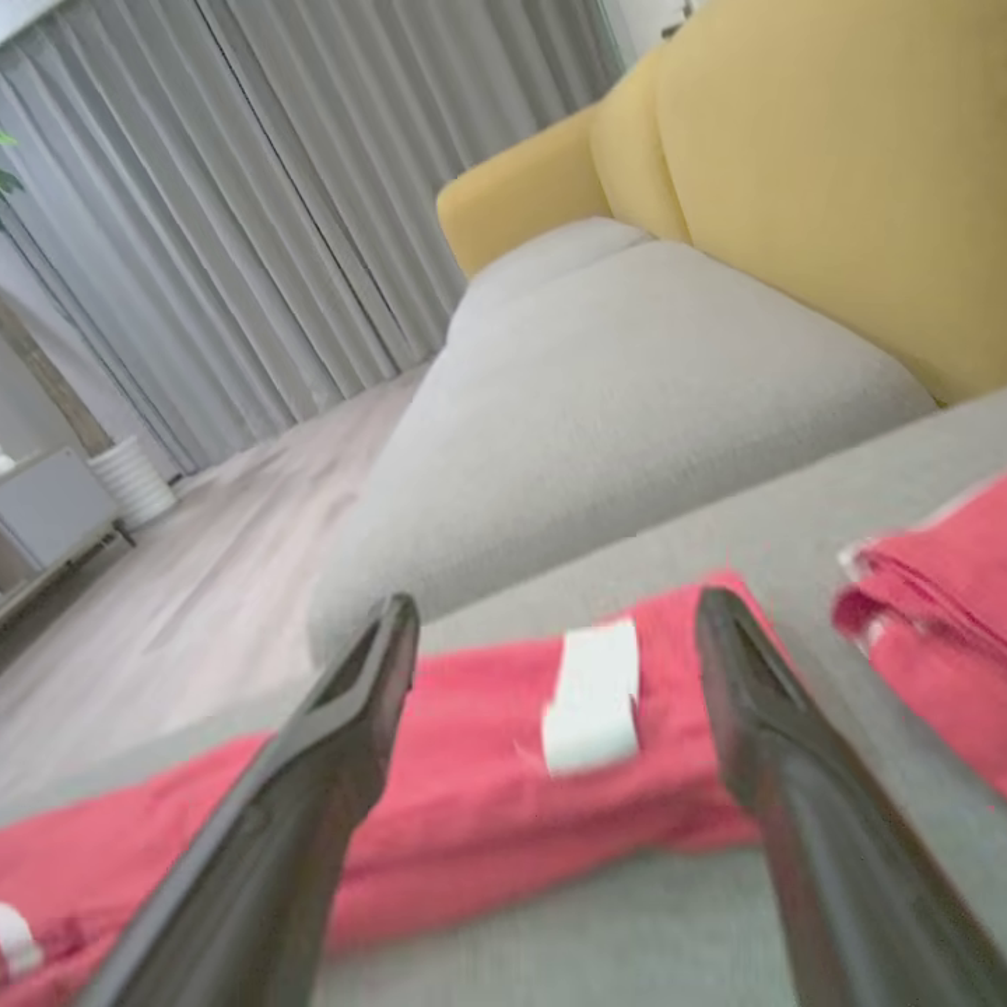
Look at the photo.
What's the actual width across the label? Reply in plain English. Approximately 26 mm.
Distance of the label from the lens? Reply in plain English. Depth: 210 mm.
